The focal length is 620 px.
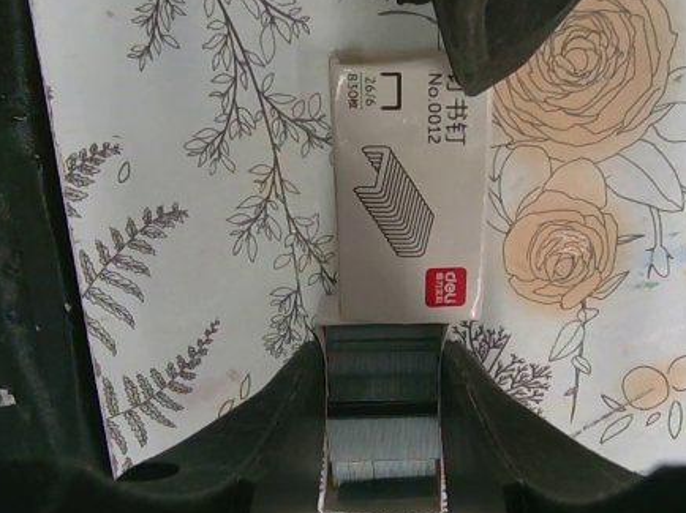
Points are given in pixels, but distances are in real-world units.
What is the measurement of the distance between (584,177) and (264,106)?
0.233 ft

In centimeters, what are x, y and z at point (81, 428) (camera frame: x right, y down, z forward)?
(-7.1, 4.7, 17.3)

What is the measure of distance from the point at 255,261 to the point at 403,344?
4.0 cm

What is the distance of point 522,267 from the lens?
5.54 inches

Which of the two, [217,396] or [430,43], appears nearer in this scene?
[430,43]

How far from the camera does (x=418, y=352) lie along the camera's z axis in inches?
5.35

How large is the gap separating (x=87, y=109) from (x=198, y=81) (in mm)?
26

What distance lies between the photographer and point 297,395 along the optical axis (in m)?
0.106

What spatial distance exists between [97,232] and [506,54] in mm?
102

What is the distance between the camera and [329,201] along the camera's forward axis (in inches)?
5.56

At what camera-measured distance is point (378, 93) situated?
0.120m

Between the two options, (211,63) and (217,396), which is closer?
(211,63)

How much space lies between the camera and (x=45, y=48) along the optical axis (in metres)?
0.138

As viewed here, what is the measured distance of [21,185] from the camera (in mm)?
152

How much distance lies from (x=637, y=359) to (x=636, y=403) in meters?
0.012

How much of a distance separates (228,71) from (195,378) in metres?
0.076

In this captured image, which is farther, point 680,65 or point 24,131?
point 24,131

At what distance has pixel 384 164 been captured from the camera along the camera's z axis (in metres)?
0.124

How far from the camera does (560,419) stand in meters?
0.152

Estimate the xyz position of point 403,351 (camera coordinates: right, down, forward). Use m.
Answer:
(0.013, 0.021, 0.136)

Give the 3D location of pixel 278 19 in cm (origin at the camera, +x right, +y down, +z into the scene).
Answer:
(-1.3, -4.9, 13.0)
